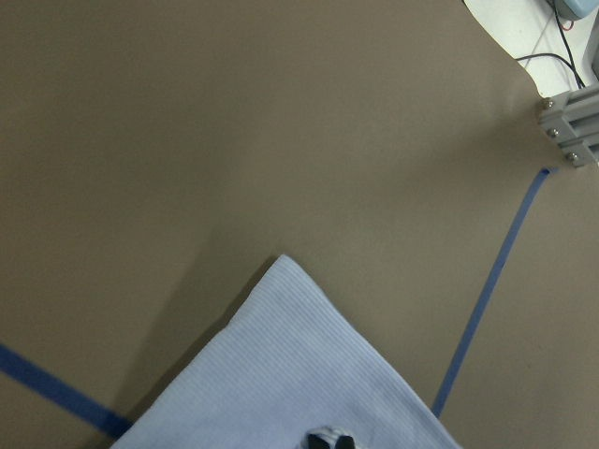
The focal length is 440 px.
Point column 26, row 160 is how far from the camera in mm? Tell me briefly.
=> The depth of point column 26, row 160 is 220 mm.
From the camera, how far is point column 119, row 225 in mm? Use a full sentence.
=> The estimated depth of point column 119, row 225 from the camera is 237 mm.
Please determine how far apart point column 375, row 367 and point column 262, row 262 are. Use mm. Use a full sentence.
=> A straight line from point column 375, row 367 to point column 262, row 262 would be 107 mm long.
Find the depth of point column 375, row 367. Use mm. Use a full sentence.
=> Along the camera's viewing axis, point column 375, row 367 is 294 mm out.
camera to point column 225, row 337 distance pls
Use mm. Use a full sentence.
=> Relative to the camera, point column 225, row 337 sits at a depth of 251 mm.
Compute the depth of point column 131, row 404 in camera coordinates. Use mm. Use a full sentence.
=> The camera sees point column 131, row 404 at a depth of 229 mm.
Distance of point column 262, row 262 from camera < 400 mm?
=> Yes
